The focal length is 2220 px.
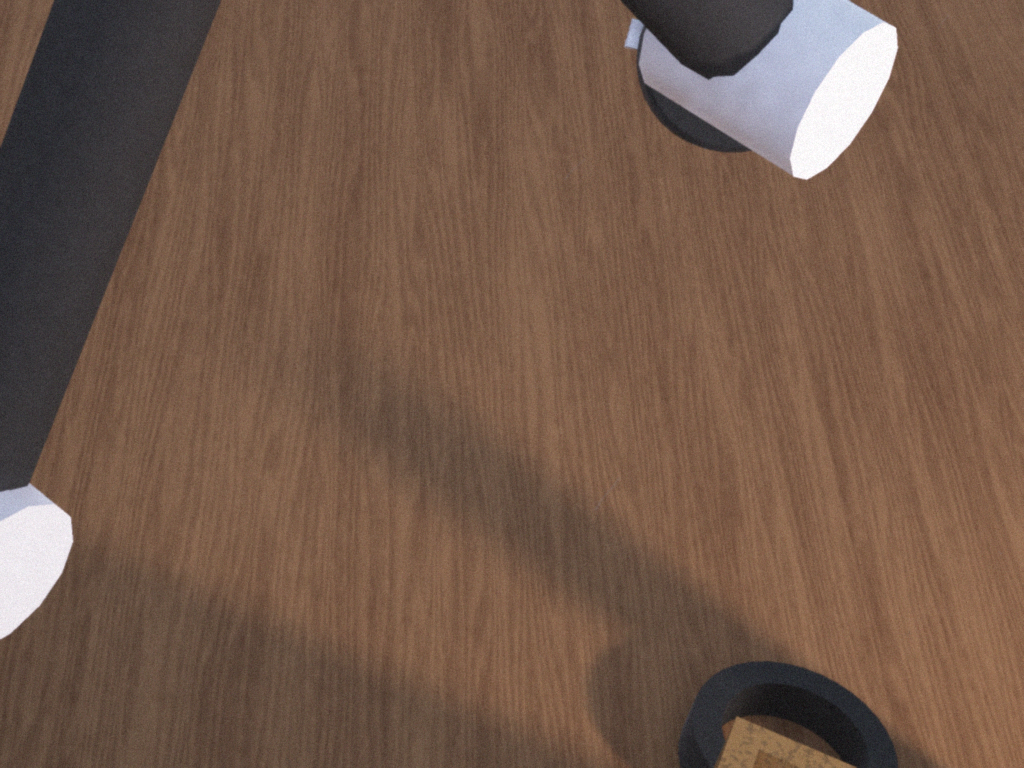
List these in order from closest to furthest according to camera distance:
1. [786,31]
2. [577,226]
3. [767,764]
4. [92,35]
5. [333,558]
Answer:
1. [92,35]
2. [786,31]
3. [767,764]
4. [333,558]
5. [577,226]

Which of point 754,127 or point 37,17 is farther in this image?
point 37,17

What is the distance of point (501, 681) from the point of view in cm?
111.2

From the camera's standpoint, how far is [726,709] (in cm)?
111.2

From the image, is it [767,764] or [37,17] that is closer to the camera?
[767,764]

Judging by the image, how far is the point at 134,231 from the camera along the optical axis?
4.357ft

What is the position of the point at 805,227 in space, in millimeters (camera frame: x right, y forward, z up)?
(201, 1519, 107)

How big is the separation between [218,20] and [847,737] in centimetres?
70.9

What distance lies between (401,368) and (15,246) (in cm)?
54.3

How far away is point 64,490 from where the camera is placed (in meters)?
1.14

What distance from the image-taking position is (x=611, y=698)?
1.12 metres

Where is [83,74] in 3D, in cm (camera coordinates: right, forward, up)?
(-14.2, 73.2, 10.2)

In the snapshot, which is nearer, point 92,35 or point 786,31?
point 92,35

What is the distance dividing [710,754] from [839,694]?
92 mm

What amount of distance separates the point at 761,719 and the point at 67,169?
538 mm

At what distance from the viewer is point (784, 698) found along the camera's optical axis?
1131 mm

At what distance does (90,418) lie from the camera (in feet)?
3.90

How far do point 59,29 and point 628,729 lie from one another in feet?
1.70

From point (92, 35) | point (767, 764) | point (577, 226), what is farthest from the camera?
point (577, 226)

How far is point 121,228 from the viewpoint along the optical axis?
2.522 feet

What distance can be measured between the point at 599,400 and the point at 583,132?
298mm

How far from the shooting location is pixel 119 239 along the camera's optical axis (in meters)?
0.77

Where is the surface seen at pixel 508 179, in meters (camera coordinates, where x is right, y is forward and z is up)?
(-0.002, 1.474, 0.136)
